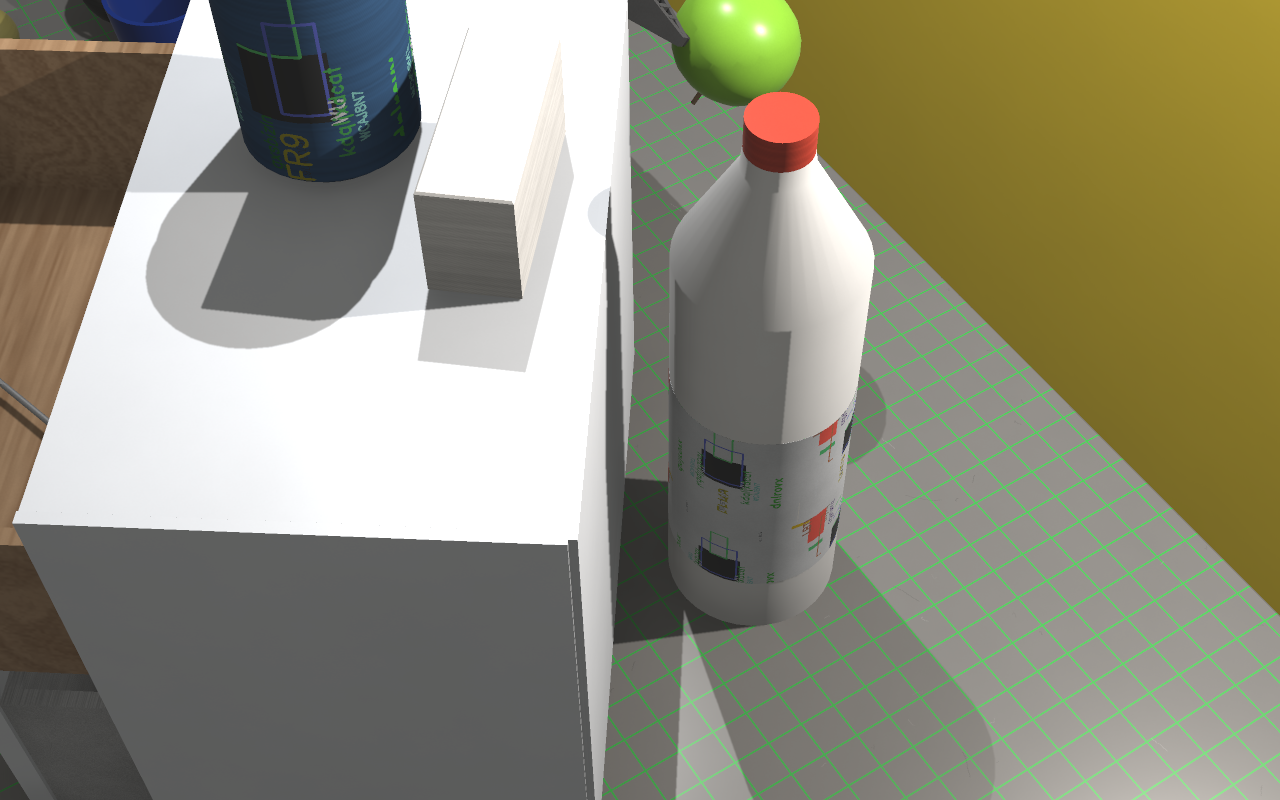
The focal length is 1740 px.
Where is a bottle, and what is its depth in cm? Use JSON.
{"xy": [763, 372], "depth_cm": 74.4}
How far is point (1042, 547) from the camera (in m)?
0.93
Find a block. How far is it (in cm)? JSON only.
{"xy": [492, 163], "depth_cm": 67.0}
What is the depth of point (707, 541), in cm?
85.8
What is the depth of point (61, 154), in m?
0.90
